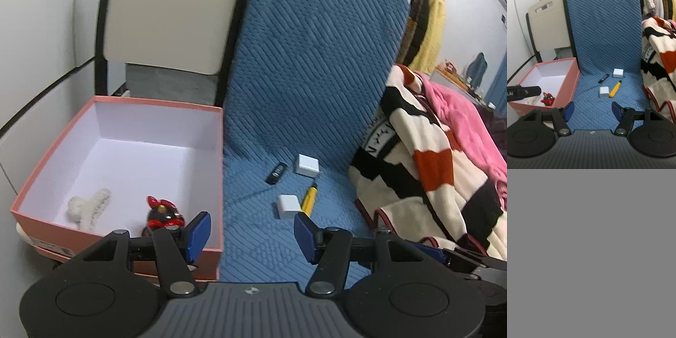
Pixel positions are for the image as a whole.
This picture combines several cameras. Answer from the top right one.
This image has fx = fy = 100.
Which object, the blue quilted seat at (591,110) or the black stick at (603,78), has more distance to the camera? The black stick.
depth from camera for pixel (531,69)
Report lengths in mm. Approximately 516 mm.
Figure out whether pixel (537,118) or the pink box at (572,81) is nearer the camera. Pixel (537,118).
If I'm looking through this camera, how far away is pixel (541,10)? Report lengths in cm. Approximately 36.9 cm.
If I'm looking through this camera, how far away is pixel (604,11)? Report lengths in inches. Approximately 13.6 in.
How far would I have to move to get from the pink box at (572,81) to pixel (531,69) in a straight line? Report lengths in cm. Approximately 30.6 cm.
